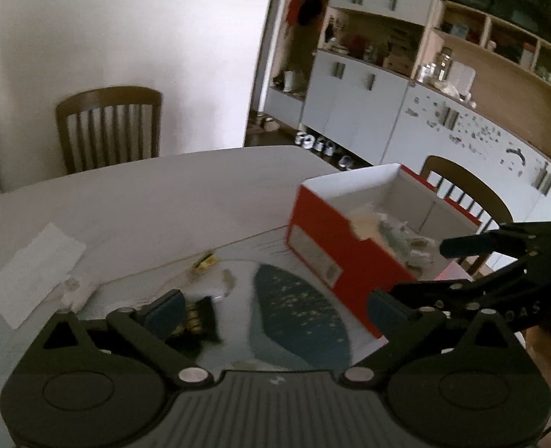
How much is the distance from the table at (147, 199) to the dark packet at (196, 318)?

Straight line: 26.6 cm.

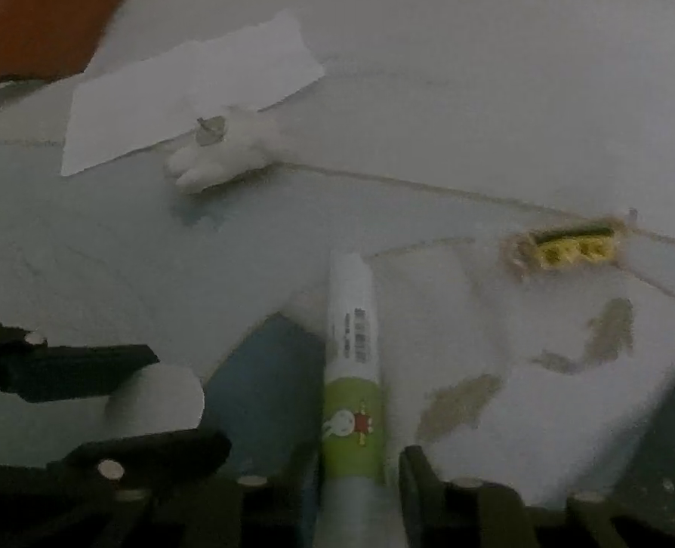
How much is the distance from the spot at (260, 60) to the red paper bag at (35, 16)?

Straight line: 23.4 cm.

